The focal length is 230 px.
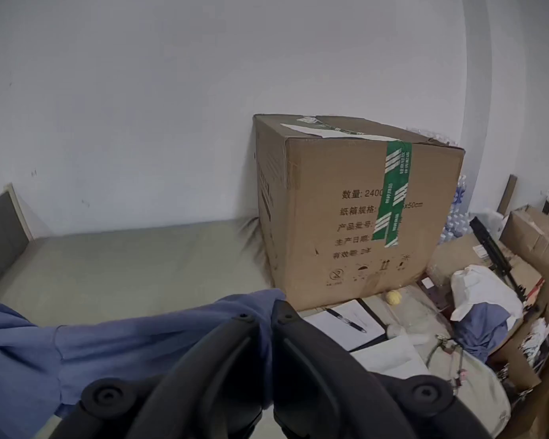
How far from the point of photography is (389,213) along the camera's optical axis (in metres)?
0.518

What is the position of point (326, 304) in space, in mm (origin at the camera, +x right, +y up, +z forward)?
(159, -260, 650)

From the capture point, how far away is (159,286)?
2.293 ft

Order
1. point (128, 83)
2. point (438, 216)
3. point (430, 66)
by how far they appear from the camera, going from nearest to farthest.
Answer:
point (438, 216), point (128, 83), point (430, 66)

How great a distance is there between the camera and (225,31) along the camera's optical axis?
69.5cm

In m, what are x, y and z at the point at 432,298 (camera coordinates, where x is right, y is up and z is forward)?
(0.539, -0.274, 0.621)

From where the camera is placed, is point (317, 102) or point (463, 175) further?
point (463, 175)

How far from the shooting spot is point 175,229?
40.61 inches

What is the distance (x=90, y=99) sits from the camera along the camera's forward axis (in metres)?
0.686

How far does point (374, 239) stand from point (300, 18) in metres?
0.938

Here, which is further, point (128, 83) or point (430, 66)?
point (430, 66)

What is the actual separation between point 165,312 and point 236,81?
35.83 inches

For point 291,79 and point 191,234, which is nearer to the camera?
point 291,79

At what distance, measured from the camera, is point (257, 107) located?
89.2cm

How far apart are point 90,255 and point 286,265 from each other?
0.915 m

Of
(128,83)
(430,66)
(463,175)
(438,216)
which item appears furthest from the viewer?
(463,175)

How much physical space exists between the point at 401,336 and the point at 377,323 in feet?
0.322

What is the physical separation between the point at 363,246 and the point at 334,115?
70.0cm

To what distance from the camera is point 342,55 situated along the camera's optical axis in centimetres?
82.5

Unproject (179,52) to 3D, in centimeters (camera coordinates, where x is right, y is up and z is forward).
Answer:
(-38.4, 68.3, 70.1)

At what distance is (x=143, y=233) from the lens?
3.222 feet

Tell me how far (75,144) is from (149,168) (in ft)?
1.407

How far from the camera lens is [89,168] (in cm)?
83.6
